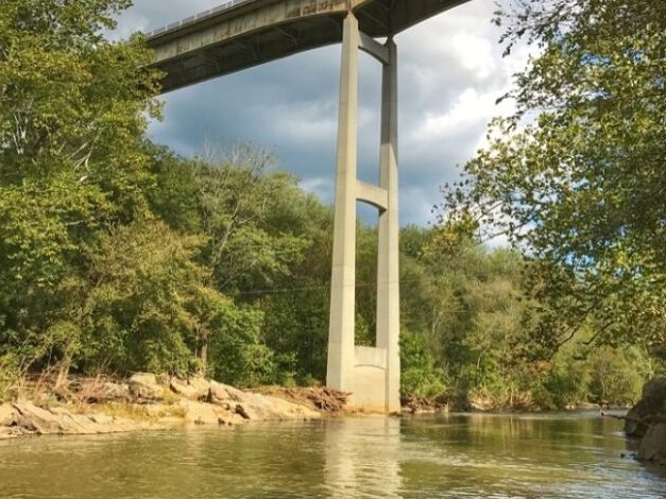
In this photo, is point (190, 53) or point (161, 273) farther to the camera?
point (190, 53)

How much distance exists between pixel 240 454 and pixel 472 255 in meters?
48.0

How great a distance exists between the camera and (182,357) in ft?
118

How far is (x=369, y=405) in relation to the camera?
1714 inches

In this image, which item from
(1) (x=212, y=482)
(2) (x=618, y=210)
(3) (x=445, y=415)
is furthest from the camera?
(3) (x=445, y=415)

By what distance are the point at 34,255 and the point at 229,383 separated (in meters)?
18.5

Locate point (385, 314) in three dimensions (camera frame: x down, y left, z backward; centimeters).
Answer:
(415, -330, -4566)

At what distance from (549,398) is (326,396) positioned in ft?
91.1

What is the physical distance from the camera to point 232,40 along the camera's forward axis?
48874 mm

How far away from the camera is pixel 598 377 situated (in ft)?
218

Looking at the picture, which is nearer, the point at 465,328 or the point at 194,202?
the point at 194,202

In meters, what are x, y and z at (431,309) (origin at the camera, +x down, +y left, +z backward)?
(5.04, -8.29, -60.36)

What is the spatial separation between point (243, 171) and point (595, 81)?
133 feet

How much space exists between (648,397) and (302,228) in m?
30.8

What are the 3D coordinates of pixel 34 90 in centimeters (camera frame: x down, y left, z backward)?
(-664, 1248, -2991)

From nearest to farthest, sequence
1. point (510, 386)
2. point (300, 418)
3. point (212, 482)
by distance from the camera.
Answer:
point (212, 482), point (300, 418), point (510, 386)

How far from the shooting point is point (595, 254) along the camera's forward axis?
31.0 ft

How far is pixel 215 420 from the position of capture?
31.3m

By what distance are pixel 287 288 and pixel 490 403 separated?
755 inches

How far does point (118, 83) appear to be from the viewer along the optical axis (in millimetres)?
33468

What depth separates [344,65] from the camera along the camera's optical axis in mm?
45041

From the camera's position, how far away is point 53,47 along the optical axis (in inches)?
1267
